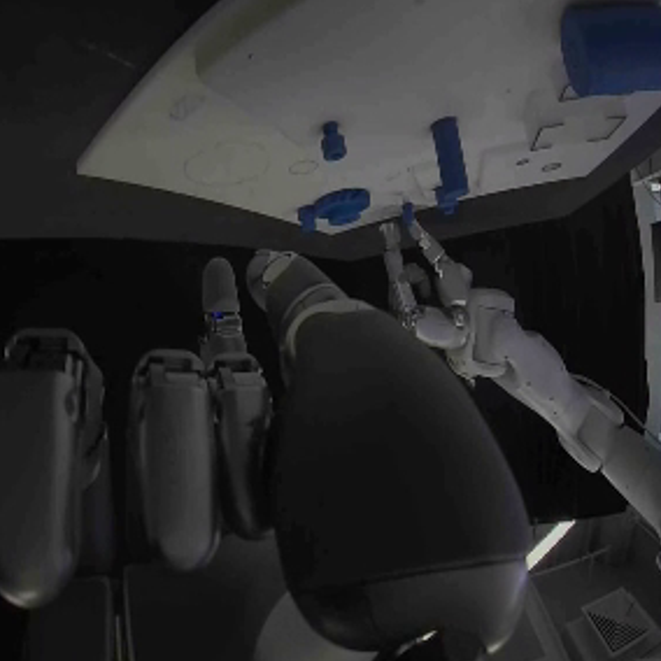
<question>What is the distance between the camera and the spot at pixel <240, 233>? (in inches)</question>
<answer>Depth: 15.6 in.</answer>
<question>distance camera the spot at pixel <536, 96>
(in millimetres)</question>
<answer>Close to 163 mm.</answer>
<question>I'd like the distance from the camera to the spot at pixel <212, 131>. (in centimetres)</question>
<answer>15.9 cm from the camera.</answer>
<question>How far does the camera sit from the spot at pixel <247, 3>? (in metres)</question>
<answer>It's 0.086 m away.</answer>
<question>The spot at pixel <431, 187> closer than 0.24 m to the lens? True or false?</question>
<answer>False</answer>
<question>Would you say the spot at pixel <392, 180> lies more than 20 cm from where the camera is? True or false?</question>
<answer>True</answer>
